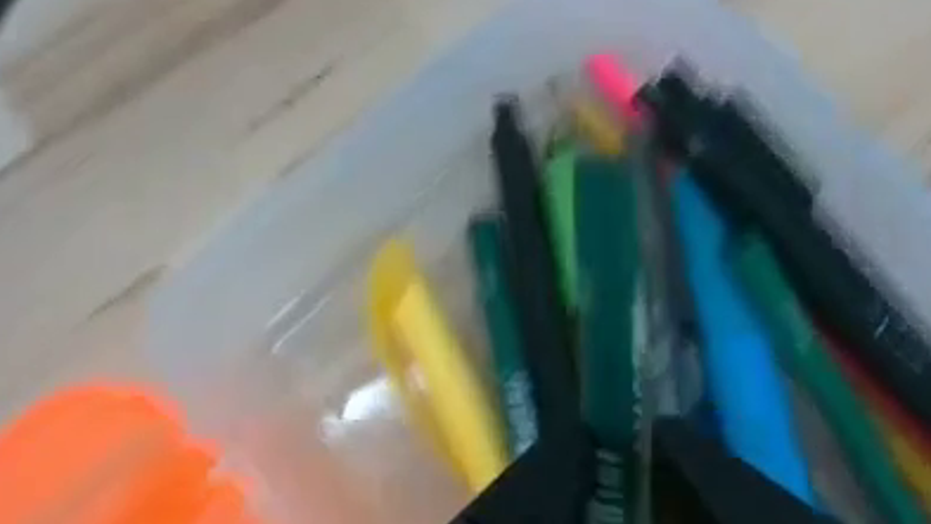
With respect to the orange lid, the fingertips show up on the right side of the frame.
Toward the orange lid near (86, 508), the green marker near (808, 361) needs a camera-frame move of 14.9 cm left, 3.1 cm down and 0.4 cm forward.
